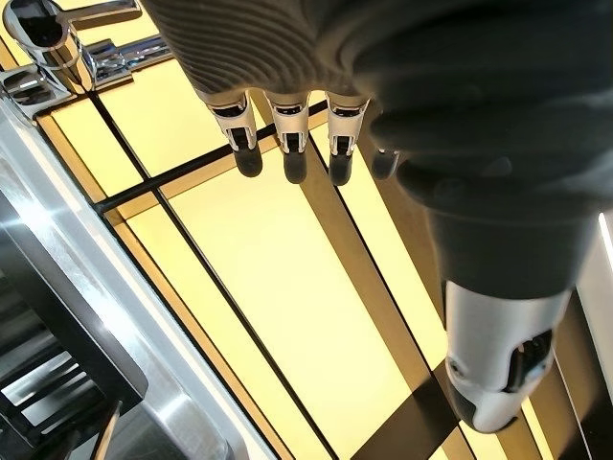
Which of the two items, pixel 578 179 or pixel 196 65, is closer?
pixel 578 179

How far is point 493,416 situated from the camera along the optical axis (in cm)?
8.5

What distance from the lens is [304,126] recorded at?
0.491ft

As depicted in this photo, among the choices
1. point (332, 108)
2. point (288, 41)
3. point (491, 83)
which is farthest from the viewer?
point (332, 108)

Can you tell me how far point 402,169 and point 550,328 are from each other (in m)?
0.049

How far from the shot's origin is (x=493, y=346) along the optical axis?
0.235 feet

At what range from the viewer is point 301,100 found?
0.100 metres

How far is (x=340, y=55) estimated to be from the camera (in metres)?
0.063

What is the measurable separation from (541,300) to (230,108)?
0.114 metres

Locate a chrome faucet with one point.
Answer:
[56,48]

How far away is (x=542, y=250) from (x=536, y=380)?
4.3 cm

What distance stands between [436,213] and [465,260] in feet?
0.039

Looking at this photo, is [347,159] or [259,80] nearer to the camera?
[259,80]

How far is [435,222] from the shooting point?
6.3 cm

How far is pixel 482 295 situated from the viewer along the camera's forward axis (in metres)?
0.065

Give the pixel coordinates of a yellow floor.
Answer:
[287, 288]

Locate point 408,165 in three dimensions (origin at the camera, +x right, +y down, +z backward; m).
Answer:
(0.019, -0.017, -0.061)

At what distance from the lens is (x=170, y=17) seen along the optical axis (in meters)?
0.066

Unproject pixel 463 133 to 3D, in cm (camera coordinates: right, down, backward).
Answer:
(2.4, -1.9, -4.9)
